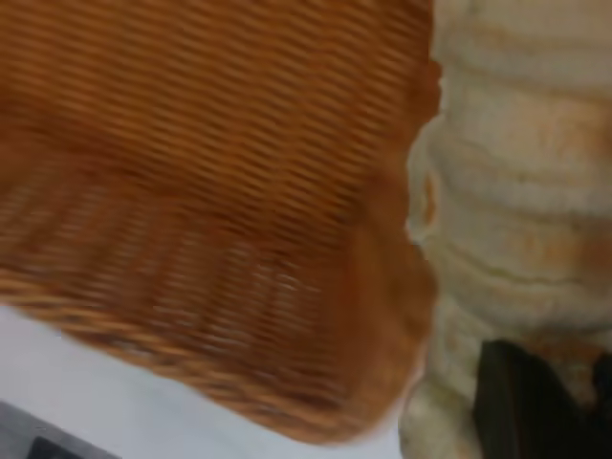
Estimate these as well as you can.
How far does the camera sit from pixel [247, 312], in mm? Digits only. 245
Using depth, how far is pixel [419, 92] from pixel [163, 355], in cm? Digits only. 15.5
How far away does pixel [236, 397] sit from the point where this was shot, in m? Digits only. 0.217
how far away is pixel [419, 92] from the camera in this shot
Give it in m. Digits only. 0.258
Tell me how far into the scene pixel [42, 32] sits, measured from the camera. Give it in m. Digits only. 0.267
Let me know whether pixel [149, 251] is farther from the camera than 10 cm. yes
